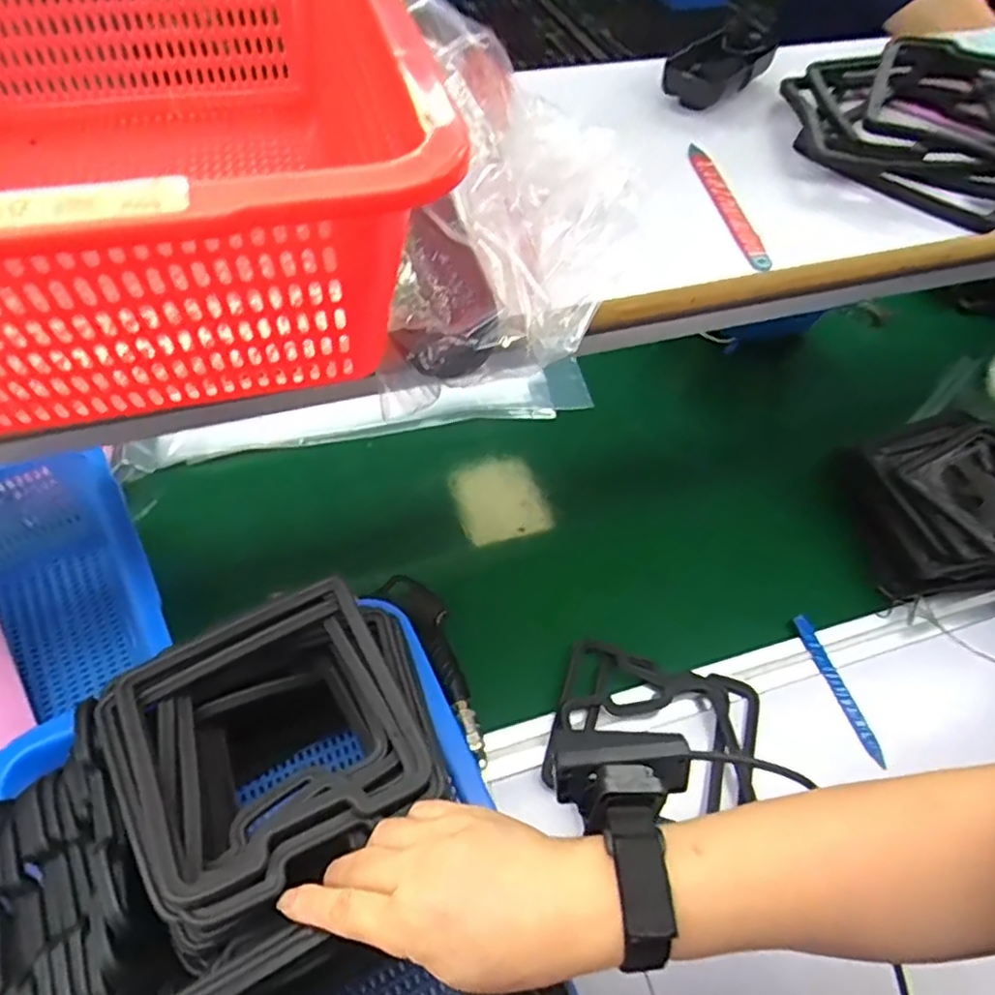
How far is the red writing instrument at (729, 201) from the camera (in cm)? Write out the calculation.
Opposite edges: (690, 145), (766, 272)
True size ≈ 9.6 cm
Apparent size = √((766 − 690)² + (272 − 145)²) = 148 px
Focal length ≈ 660 px
Distance = focal length × true size / apparent size = 660 × 9.6 / 148 = 42.8 cm
